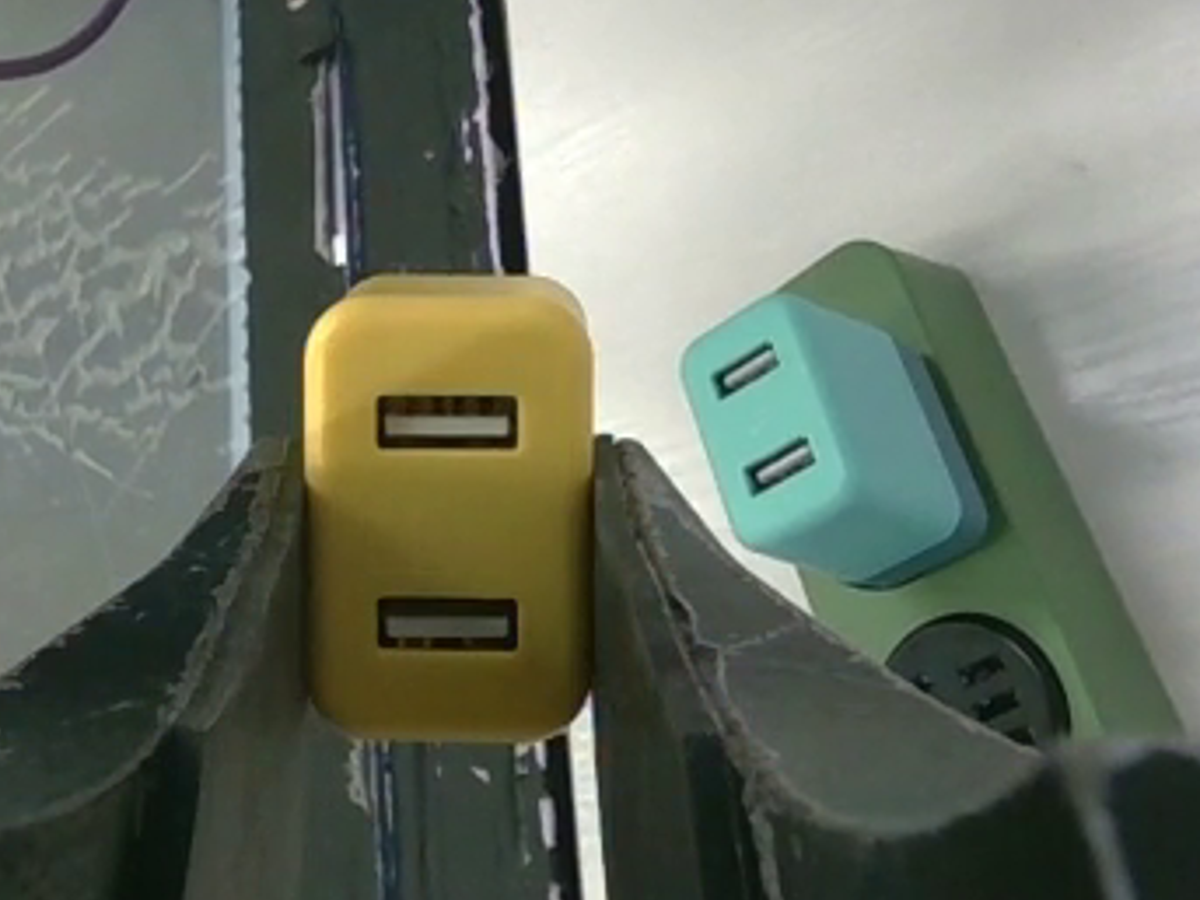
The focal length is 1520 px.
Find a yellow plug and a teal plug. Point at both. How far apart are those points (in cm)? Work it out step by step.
Yellow plug: at (449, 351), depth: about 13.2 cm
Teal plug: at (820, 414), depth: about 23.8 cm
Gap across the image: about 5.9 cm
Depth gap = 23.8 - 13.2 = 10.6 cm
Total distance = sqrt(gap across the image^2 + depth gap^2) = sqrt(5.9^2 + 10.6^2) = 12.1 cm
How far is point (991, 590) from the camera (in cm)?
26.3
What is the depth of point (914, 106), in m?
0.33
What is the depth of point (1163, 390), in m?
0.28
